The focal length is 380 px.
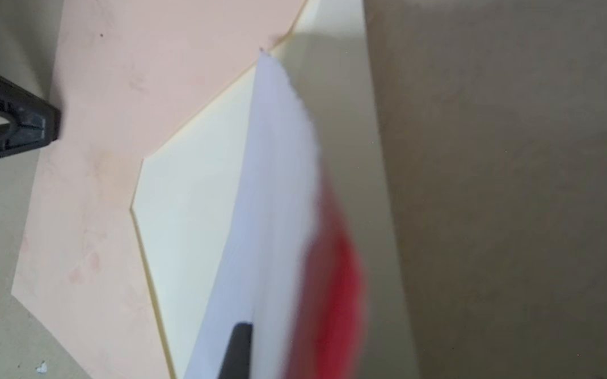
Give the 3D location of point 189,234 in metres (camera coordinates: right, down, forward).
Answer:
(-0.037, 0.013, 0.123)

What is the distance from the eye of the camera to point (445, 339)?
0.319 ft

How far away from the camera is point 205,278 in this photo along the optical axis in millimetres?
123

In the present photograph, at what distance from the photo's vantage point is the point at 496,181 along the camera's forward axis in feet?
0.286

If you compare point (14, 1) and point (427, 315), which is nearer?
point (427, 315)

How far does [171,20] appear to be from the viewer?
115 mm

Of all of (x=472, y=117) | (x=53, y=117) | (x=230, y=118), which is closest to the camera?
(x=472, y=117)

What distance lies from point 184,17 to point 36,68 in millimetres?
88

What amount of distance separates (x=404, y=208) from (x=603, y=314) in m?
0.039

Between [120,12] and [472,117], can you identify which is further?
[120,12]

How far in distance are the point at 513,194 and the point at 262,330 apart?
60mm

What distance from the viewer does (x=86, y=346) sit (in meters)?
0.156

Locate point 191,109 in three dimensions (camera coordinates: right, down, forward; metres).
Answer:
(-0.036, -0.024, 0.116)

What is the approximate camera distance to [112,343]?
0.487ft

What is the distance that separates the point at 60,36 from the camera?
0.140m

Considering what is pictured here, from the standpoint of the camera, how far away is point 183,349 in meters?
0.131

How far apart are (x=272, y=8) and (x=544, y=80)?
0.211ft

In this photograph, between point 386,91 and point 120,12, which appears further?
point 120,12

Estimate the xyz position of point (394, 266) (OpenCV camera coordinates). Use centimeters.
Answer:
(2.1, 1.6, 9.8)

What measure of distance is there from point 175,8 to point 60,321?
5.32 inches

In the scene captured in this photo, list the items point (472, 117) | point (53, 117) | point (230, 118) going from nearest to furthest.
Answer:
point (472, 117)
point (230, 118)
point (53, 117)

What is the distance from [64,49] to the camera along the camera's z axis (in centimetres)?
14.0

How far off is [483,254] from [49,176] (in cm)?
16.3
